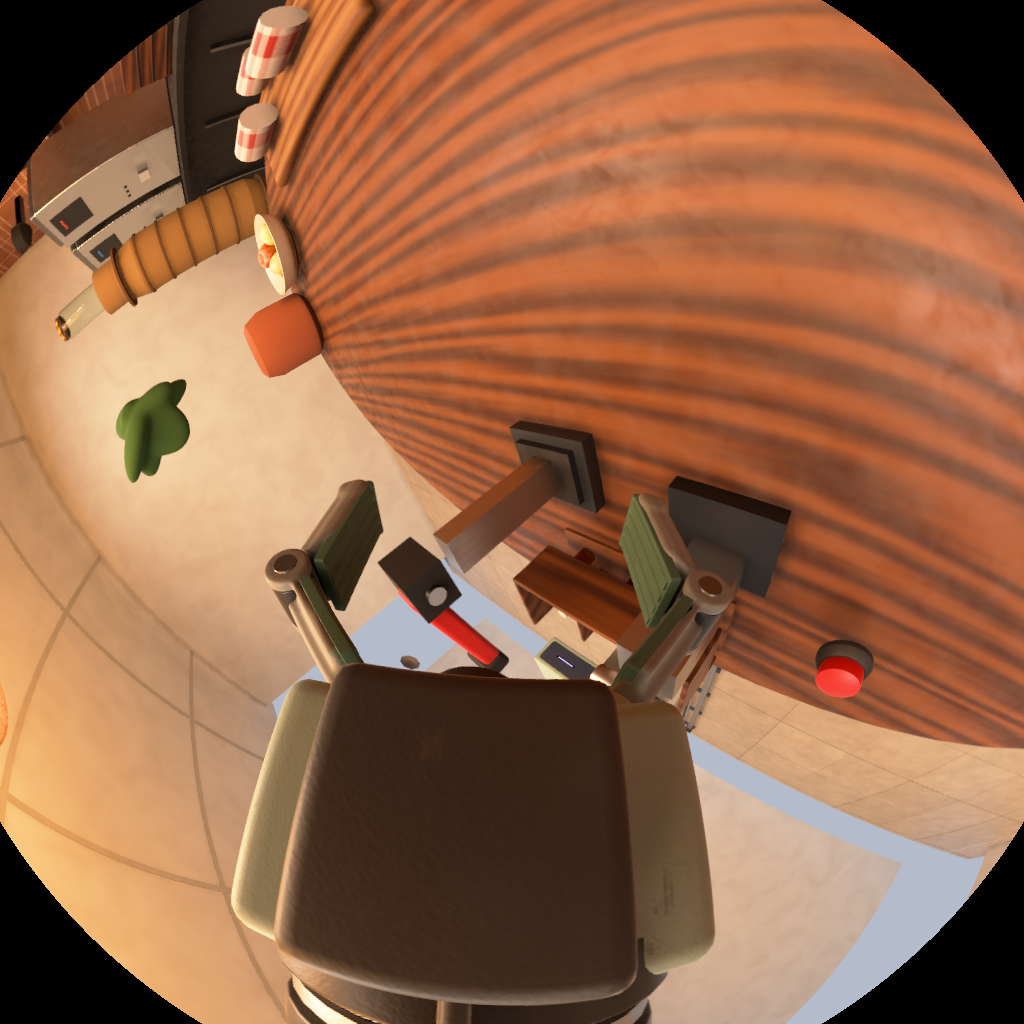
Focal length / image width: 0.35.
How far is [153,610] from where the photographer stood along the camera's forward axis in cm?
250.3

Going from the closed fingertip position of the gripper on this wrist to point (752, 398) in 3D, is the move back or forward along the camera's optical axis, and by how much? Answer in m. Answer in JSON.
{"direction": "forward", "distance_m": 0.105}

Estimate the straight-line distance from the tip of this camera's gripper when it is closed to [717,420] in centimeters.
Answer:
25.2

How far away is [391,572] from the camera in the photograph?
0.37m

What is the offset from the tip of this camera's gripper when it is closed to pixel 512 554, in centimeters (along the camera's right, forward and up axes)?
(0.9, 309.7, -38.3)

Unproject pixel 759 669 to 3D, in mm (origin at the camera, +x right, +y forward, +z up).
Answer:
(373, 419, -238)

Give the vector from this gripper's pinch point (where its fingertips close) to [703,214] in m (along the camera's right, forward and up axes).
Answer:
(0.142, 0.034, 0.214)

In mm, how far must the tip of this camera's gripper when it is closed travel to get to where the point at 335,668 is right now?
83

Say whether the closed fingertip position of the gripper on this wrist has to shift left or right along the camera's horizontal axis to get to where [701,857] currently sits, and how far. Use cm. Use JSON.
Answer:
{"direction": "right", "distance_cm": 3.1}

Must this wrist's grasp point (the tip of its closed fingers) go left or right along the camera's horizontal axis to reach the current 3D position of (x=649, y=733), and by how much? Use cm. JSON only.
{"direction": "right", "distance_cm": 2.6}

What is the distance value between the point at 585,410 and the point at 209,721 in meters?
4.38

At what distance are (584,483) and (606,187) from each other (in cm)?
33.9

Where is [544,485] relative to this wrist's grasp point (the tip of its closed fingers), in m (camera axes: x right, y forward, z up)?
(0.046, 0.325, 0.034)

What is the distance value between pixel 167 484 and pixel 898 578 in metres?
4.45

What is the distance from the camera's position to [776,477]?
0.26 m

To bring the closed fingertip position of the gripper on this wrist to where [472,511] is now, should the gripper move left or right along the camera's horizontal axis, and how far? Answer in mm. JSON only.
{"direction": "left", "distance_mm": 42}

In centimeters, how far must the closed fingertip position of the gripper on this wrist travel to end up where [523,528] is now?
59.2

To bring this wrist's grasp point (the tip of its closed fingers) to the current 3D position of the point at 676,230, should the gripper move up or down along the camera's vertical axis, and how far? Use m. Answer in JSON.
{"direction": "up", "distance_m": 0.213}

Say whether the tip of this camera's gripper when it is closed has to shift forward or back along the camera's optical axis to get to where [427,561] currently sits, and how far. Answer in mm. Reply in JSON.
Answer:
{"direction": "forward", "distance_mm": 230}

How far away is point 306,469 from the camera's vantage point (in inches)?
137.69
